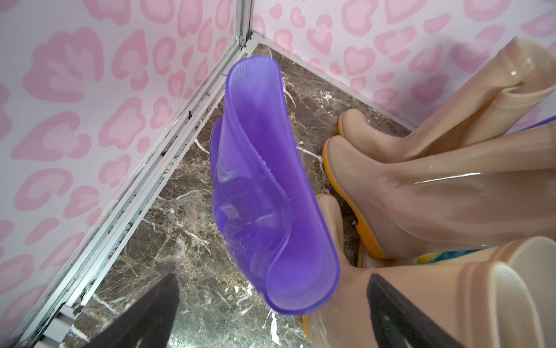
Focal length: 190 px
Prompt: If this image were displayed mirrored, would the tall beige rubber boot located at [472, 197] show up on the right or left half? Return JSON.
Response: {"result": "left"}

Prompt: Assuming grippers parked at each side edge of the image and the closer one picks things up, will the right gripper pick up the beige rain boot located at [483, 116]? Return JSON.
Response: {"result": "yes"}

